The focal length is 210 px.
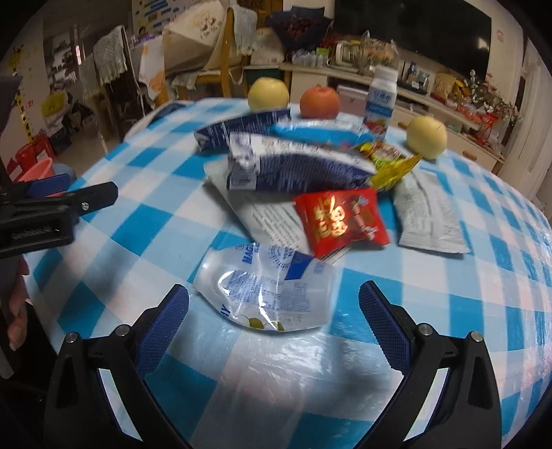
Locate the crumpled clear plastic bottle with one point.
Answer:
[266, 294]

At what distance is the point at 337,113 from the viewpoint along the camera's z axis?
1.126 ft

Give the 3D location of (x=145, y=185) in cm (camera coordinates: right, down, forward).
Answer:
(-16.3, -5.1, 23.2)

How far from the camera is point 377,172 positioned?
0.605 feet

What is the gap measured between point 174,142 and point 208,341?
30.8cm

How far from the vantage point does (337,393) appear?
9.8 centimetres

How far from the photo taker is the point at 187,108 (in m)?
0.434

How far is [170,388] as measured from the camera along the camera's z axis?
96 millimetres

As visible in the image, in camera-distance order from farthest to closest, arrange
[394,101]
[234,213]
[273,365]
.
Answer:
1. [394,101]
2. [234,213]
3. [273,365]

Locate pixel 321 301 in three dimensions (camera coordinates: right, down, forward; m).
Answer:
(0.027, 0.042, 0.111)

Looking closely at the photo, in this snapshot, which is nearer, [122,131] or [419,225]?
[419,225]

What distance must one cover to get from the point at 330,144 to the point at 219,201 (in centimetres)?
12.3

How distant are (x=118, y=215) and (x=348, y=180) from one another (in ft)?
0.802

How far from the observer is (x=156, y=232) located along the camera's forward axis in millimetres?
182

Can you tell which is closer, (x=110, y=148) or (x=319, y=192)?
(x=319, y=192)

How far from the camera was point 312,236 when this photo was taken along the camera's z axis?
0.160 metres

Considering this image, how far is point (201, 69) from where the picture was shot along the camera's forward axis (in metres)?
1.102

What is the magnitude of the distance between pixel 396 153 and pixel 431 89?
156.9 cm
